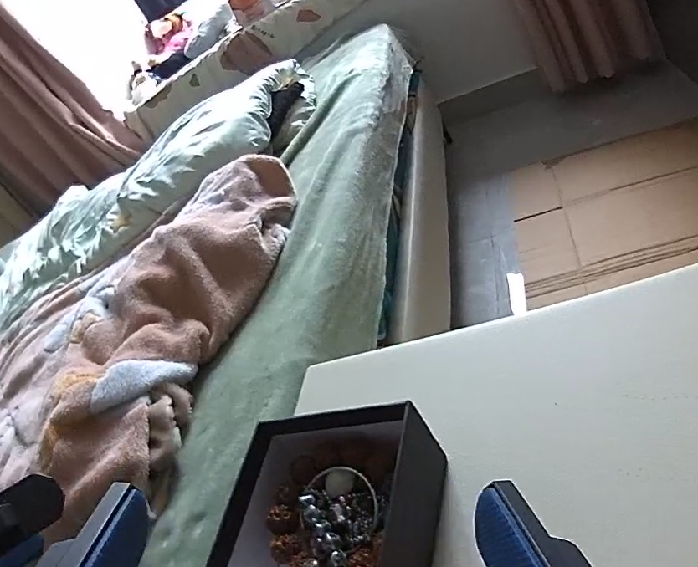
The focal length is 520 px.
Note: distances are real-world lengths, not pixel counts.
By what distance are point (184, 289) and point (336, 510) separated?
0.351 metres

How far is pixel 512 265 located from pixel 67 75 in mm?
1779

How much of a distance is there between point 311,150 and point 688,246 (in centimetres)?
72.3

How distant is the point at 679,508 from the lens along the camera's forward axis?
0.627ft

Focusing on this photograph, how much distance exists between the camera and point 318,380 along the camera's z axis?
39.9 centimetres

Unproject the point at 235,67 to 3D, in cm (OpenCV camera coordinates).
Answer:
(-38.3, -77.8, 169.1)

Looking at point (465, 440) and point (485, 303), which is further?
point (485, 303)

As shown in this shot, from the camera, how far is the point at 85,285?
2.851 feet

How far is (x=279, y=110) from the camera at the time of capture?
37.43 inches

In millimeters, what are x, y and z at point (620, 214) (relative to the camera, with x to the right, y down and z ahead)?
(586, -165, 1002)

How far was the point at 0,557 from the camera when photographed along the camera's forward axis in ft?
0.386

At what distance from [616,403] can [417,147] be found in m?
0.918

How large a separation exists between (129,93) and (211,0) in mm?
650

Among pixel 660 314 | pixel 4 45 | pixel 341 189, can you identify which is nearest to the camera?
pixel 660 314

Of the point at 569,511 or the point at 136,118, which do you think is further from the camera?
the point at 136,118

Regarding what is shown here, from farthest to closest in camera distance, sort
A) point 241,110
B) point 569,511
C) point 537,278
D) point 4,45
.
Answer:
point 4,45
point 537,278
point 241,110
point 569,511

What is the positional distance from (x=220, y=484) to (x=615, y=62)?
63.06 inches

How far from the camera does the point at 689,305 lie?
0.883 ft

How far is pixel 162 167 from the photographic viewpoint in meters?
0.925

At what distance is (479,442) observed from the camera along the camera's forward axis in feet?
0.933

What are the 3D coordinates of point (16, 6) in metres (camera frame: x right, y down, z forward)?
(-1.351, -1.247, 1.623)

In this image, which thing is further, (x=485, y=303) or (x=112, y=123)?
(x=112, y=123)

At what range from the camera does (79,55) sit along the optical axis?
6.150ft
